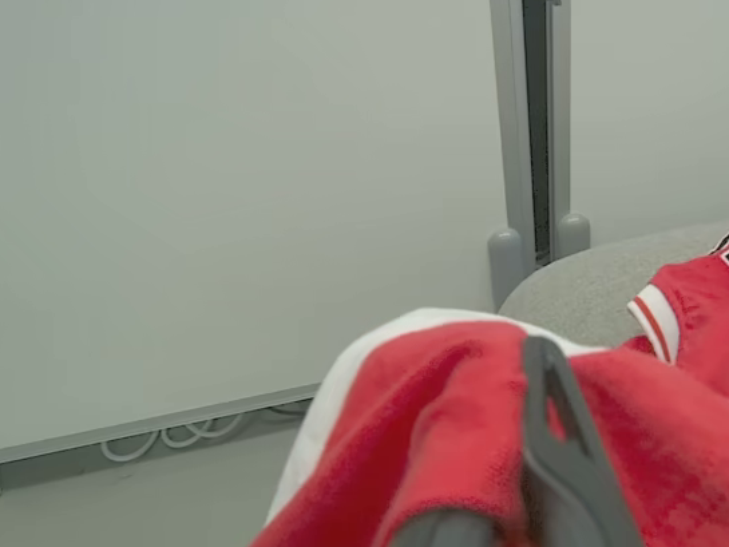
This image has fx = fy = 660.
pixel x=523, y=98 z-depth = 65.2 centimeters
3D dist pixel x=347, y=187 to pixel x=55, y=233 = 27.6 centimeters
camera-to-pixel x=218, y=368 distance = 79.6 centimeters
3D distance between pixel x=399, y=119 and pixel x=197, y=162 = 19.3 centimeters
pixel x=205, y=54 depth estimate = 62.6 centimeters
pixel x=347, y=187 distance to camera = 69.3 centimeters
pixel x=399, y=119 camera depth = 65.9 centimeters
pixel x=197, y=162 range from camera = 67.3 centimeters
